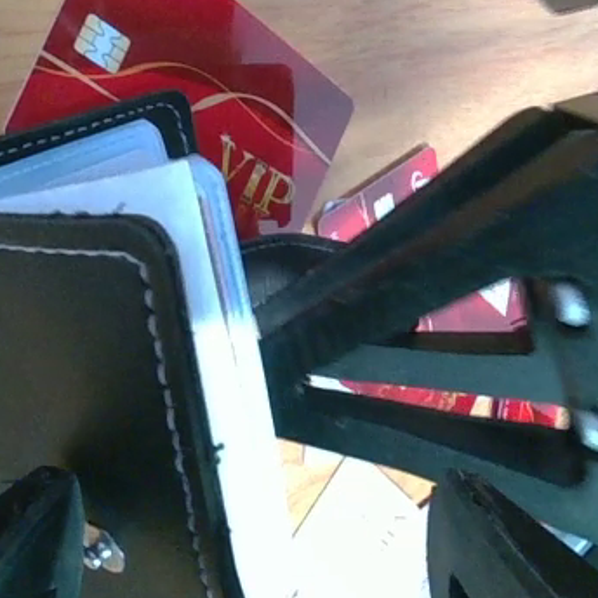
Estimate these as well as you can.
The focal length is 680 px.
<question>Lateral shift needed to align the end effector with the card holder @ 25,343 (centimeters)?</question>
<answer>The sideways correction needed to align the end effector with the card holder @ 25,343 is 3.0 cm left.</answer>
<question>Along the line the hand is pointing, how far ahead of the fingertips does the red card @ 145,25 lie (centimeters)?</question>
<answer>The gripper's remaining advance to be level with the red card @ 145,25 is 8.2 cm.</answer>
<question>How much left-right adjustment before the fingers are lined up with the red card @ 145,25 (centimeters)?</question>
<answer>The left/right displacement of the red card @ 145,25 relative to the tool tip is 2.4 cm left.</answer>
<question>How far from the camera would you say the card holder @ 25,343 is (centimeters)?</question>
<answer>The camera depth at the card holder @ 25,343 is 9.0 cm.</answer>
